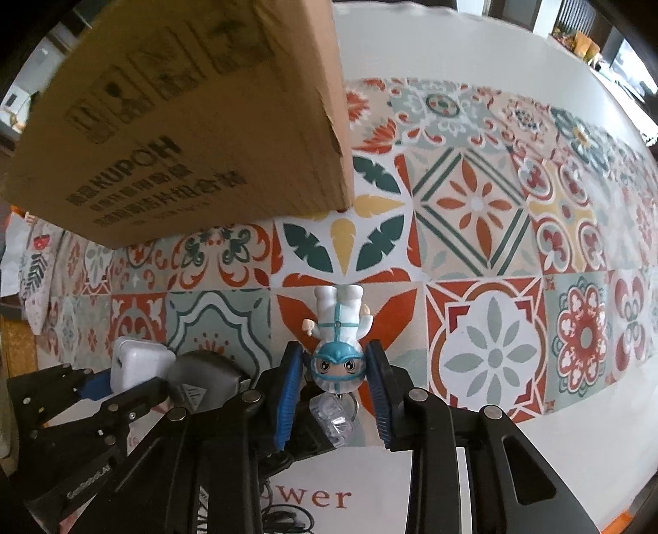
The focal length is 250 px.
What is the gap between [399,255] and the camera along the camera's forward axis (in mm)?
148

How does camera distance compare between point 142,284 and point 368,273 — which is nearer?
point 368,273

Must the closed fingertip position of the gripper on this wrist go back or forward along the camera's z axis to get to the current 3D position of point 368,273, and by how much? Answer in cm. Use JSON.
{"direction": "forward", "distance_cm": 2.0}

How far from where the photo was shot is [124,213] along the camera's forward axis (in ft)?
0.398

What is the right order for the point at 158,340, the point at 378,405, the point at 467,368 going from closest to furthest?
the point at 378,405
the point at 467,368
the point at 158,340

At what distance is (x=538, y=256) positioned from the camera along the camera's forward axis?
133 mm

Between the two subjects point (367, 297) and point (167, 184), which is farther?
point (367, 297)

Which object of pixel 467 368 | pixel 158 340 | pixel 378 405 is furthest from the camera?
pixel 158 340

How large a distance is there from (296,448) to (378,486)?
7.2cm

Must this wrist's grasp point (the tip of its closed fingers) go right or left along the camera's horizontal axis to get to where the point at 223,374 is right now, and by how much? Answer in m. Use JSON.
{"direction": "left", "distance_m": 0.063}

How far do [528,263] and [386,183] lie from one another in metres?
0.112

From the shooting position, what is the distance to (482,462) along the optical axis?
0.161 feet

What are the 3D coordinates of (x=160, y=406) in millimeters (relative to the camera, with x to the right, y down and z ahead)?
(-142, 102, 155)

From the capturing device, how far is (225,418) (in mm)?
65

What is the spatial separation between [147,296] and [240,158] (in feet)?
0.515

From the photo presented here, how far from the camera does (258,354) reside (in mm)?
151

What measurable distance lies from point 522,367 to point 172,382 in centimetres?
22.4

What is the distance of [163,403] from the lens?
15.5 centimetres

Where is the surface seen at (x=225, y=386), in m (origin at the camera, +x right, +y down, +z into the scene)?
(-0.060, 0.058, 0.125)

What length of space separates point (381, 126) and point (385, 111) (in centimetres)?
2.0

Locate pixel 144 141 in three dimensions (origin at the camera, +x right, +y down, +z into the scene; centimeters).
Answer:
(-7.5, -5.7, 6.8)

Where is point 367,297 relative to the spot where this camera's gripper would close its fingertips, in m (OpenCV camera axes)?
(0.019, -0.028, 0.018)

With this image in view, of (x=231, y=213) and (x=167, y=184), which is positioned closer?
(x=167, y=184)

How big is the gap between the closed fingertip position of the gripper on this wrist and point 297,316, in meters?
0.035

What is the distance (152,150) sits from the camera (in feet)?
0.246

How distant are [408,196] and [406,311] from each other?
0.243 feet

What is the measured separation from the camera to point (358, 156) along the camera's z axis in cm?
16.4
